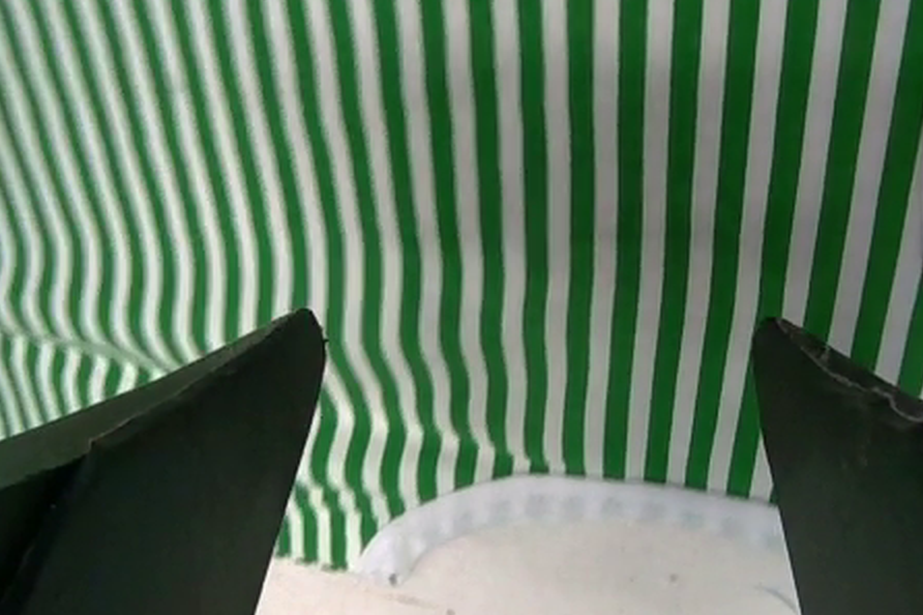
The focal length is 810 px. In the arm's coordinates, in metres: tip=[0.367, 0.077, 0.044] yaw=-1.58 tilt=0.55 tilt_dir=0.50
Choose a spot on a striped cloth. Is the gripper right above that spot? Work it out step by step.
Striped cloth: pixel (501, 52)
Going straight down, the gripper lands at: (576, 276)
Error right in the image ≈ -0.014 m
Error up in the image ≈ 0.047 m
Image right, in the arm's axes = (cos(yaw), sin(yaw)) = (cos(-1.58), sin(-1.58)) = (-0.009, -1.000)
Image up, in the arm's axes = (-sin(yaw), cos(yaw)) = (1.000, -0.009)
Move = error right * image right + error up * image up = -0.014 * (-0.009, -1.000) + 0.047 * (1.000, -0.009) = (0.047, 0.014) m
New position = tip + move = (0.367, 0.077) + (0.047, 0.014) = (0.414, 0.091) m
Distance to move = sqrt(0.047^2 + 0.014^2) = 0.049 m
Lined up (within 0.02 m)? 0.049 >= 0.02, so no
